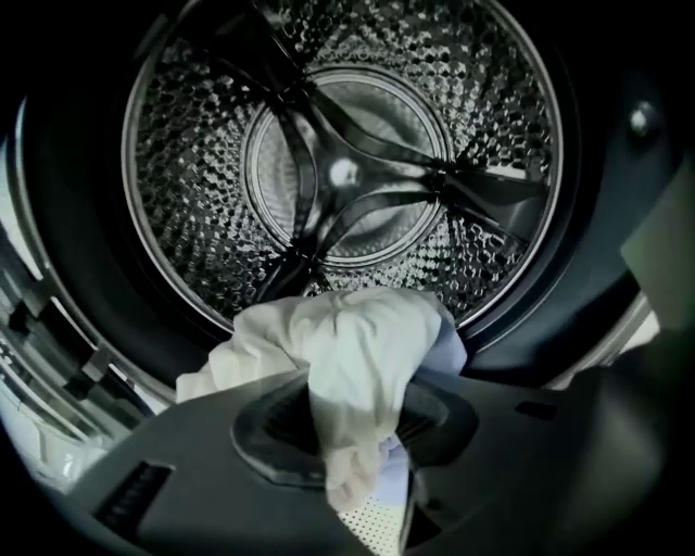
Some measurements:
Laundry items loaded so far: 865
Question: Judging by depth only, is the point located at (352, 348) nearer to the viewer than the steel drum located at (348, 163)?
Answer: yes

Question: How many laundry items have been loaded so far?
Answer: 865 items

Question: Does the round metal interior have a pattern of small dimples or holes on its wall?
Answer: Yes, it does.

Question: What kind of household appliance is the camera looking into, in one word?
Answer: Washer

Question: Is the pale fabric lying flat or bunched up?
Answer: The pale fabric is bunched up and creased.

